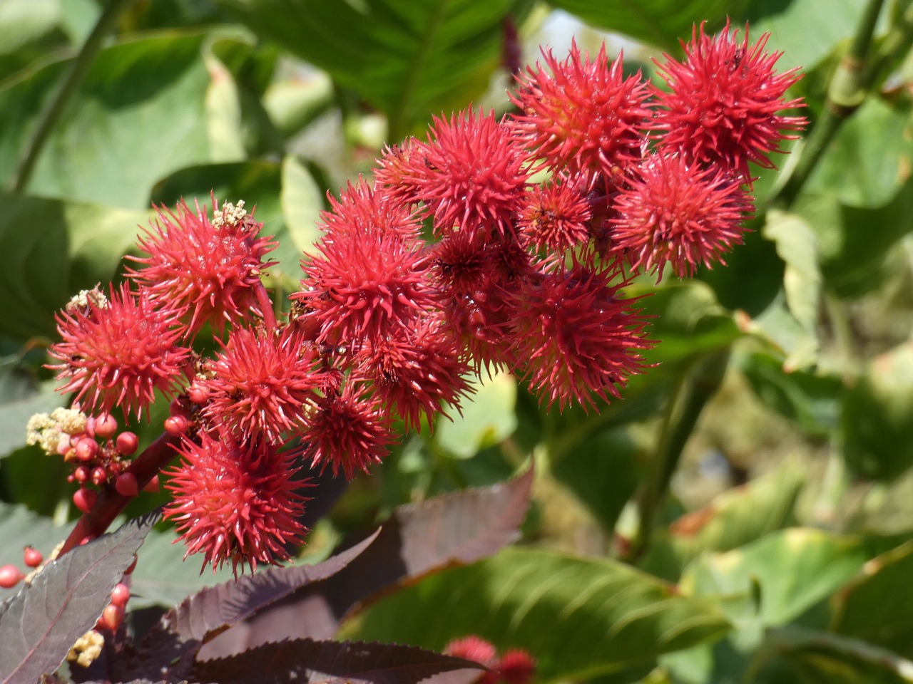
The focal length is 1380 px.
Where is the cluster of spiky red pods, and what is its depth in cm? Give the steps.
Location: (423, 285)
Edge pixels: (72, 459), (795, 77)
Size in pixels = sqrt((795 - 72)^2 + (459 - 77)^2) = 818 px
Actual size ≈ 15.5 cm
Depth = focal length * actual size / size in pixels = 1380 * 15.5 / 818 = 26.1 cm
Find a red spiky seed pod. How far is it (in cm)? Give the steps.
Location: (727, 101)
Edge pixels: (683, 43), (772, 165)
Size in pixels = sqrt((772 - 683)^2 + (165 - 43)^2) = 151 px
Actual size ≈ 2.9 cm
Depth = focal length * actual size / size in pixels = 1380 * 2.9 / 151 = 26.5 cm
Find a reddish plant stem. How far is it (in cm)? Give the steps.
Location: (120, 501)
Edge pixels: (58, 556), (175, 437)
Size in pixels = sqrt((175 - 58)^2 + (556 - 437)^2) = 167 px
Actual size ≈ 3.2 cm
Depth = focal length * actual size / size in pixels = 1380 * 3.2 / 167 = 26.4 cm
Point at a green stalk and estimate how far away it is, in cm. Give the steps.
Location: (677, 440)
Edge pixels: (628, 559), (719, 351)
Size in pixels = sqrt((719 - 628)^2 + (559 - 351)^2) = 227 px
Actual size ≈ 7.8 cm
Depth = focal length * actual size / size in pixels = 1380 * 7.8 / 227 = 47.4 cm
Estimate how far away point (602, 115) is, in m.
0.26
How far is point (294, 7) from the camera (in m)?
0.48
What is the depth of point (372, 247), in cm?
25.6
